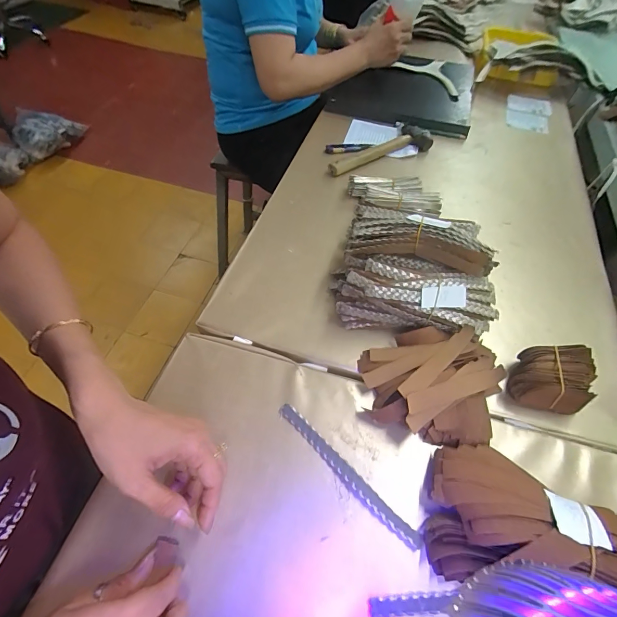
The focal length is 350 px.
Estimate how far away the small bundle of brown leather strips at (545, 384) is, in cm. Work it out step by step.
Edge pixels: (507, 378), (596, 377)
Actual size across the view ≈ 9.7 cm
Size in pixels = √((596 - 507)² + (378 - 377)²) = 89 px
Distance = focal length × actual size / size in pixels = 350 × 9.7 / 89 = 38.1 cm
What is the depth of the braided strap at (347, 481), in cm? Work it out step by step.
Edge pixels: (280, 409), (421, 548)
Actual size across the view ≈ 18.9 cm
Size in pixels = √((421 - 280)² + (548 - 409)²) = 198 px
Distance = focal length × actual size / size in pixels = 350 × 18.9 / 198 = 33.4 cm
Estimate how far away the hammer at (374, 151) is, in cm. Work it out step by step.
Edge pixels: (328, 165), (431, 136)
Actual size across the view ≈ 19.5 cm
Size in pixels = √((431 - 328)² + (165 - 136)²) = 107 px
Distance = focal length × actual size / size in pixels = 350 × 19.5 / 107 = 63.8 cm
